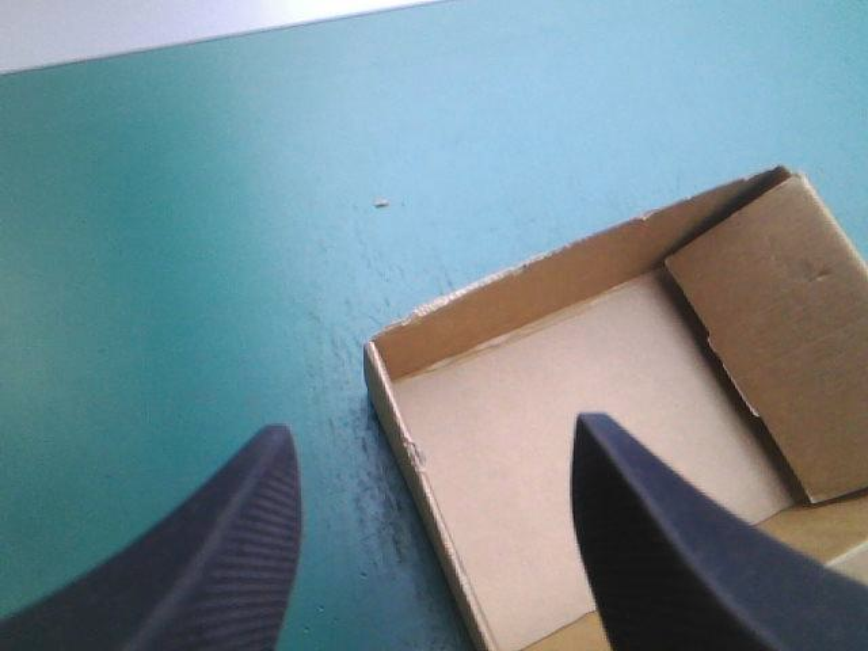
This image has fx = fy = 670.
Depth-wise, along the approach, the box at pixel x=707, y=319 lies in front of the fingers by 0.326 metres.
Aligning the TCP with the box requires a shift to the right.
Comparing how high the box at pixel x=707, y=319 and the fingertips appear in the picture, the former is higher.
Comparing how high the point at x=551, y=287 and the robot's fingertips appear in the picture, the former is higher.
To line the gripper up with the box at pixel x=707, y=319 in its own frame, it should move 0.193 metres to the right and 0.111 metres down.
